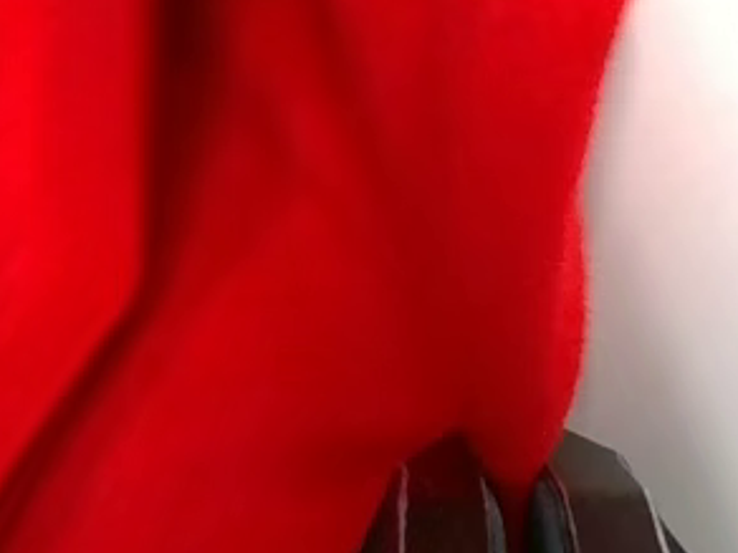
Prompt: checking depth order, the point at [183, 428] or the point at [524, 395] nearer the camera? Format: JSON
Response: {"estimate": "point at [524, 395]"}

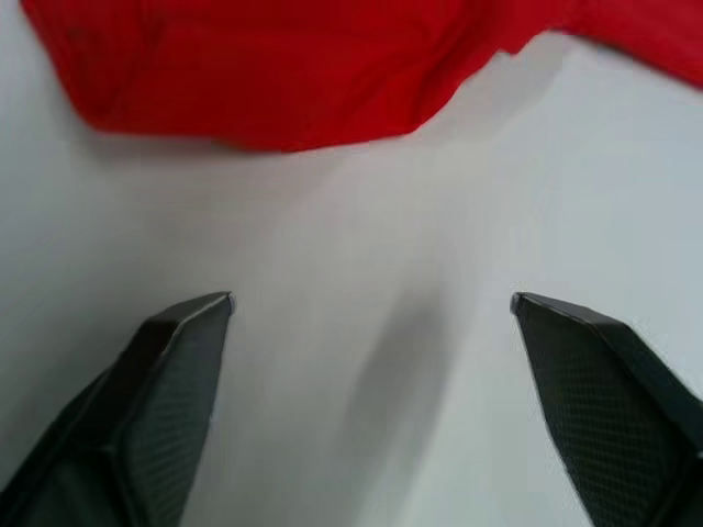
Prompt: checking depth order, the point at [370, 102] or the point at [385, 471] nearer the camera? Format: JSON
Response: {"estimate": "point at [385, 471]"}

